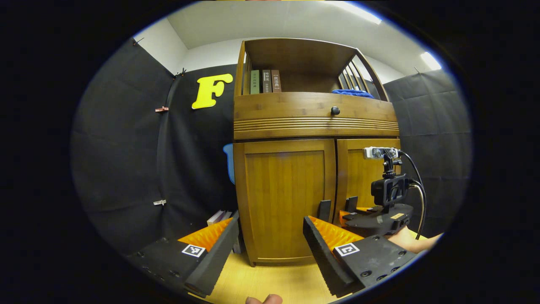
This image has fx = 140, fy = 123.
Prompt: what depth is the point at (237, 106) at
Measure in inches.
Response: 14.4 inches

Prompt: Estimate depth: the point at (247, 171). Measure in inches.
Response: 14.3 inches

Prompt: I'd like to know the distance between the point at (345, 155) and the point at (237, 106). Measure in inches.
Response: 13.8 inches

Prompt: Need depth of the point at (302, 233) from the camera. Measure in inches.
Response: 14.1 inches

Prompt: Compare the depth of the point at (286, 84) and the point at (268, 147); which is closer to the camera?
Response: the point at (268, 147)

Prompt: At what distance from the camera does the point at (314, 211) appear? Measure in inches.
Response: 14.0 inches

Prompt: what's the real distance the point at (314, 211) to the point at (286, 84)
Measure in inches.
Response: 32.0 inches

